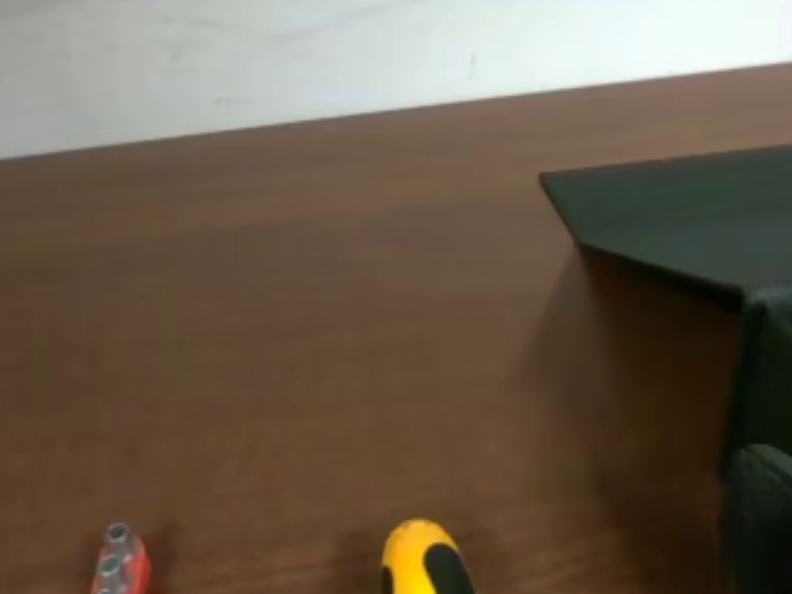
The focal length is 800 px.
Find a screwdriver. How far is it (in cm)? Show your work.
Pixel: (427, 587)
Opposite edges: (383, 585), (472, 585)
Span in the image = 472 - 383 = 89 px
Real span ~ 2.7 cm
Depth = focal length * real span / span in the image = 800 * 2.7 / 89 = 24.3 cm
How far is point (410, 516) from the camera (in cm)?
30.1
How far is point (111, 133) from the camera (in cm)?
63.5
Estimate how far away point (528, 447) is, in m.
0.325
